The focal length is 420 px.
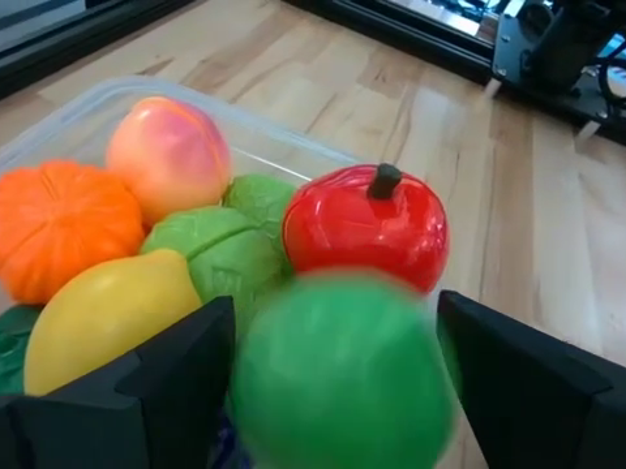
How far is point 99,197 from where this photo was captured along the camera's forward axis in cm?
13.9

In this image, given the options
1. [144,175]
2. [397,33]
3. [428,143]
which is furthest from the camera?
[397,33]

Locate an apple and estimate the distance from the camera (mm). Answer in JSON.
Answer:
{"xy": [367, 233], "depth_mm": 128}

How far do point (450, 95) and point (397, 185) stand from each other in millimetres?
334

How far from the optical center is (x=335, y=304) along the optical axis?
9.1 cm

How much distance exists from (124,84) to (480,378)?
0.31 meters

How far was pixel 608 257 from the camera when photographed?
320 millimetres

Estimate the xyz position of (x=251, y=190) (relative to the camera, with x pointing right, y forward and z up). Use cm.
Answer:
(-2.7, 17.9, 1.9)

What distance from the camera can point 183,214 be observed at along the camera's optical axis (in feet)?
0.49

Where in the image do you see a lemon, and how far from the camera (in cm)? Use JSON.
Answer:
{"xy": [115, 313], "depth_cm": 10.1}

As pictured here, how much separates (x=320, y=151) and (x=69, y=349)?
24.3cm

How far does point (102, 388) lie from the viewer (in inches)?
2.33

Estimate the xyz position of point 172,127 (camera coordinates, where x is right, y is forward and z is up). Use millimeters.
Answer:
(-55, 164, 42)

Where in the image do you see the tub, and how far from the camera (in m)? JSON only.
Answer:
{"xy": [69, 111], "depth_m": 0.268}

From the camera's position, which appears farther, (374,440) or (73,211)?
(73,211)

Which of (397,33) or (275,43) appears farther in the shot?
(397,33)

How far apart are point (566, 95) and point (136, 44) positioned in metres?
0.42

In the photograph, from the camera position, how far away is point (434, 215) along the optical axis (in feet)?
0.46

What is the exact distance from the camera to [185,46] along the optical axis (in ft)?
1.17

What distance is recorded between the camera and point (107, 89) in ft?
0.96
